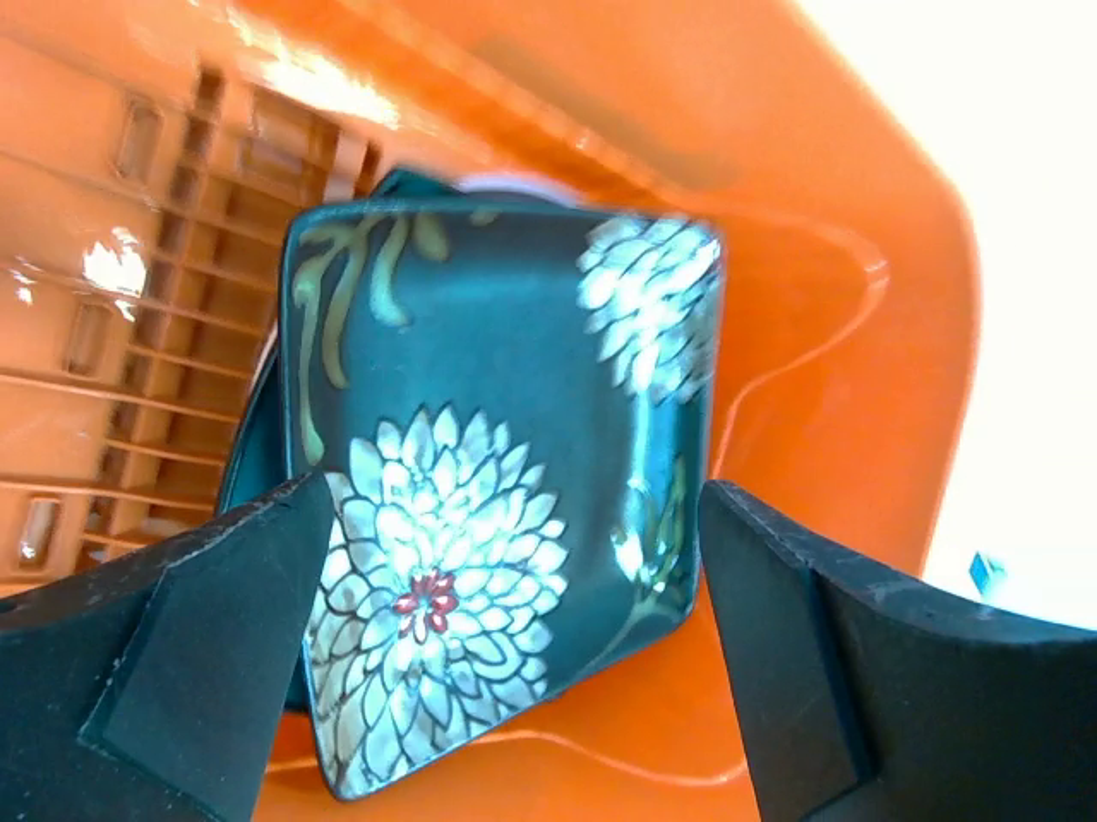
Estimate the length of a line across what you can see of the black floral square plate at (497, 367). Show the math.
Actual size ≈ 19.0 cm
Edges: (500, 202), (500, 721)
Size in pixels = 721 - 202 = 519 px
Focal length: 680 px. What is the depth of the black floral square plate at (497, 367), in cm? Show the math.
Distance = focal length × actual size / size in pixels = 680 × 19.0 / 519 = 24.9 cm
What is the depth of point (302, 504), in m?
0.134
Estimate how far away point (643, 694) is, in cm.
31.5
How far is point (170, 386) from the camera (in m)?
0.220
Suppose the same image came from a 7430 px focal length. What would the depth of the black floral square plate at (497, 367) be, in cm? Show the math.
Distance = focal length × actual size / size in pixels = 7430 × 19.0 / 519 = 272.0 cm
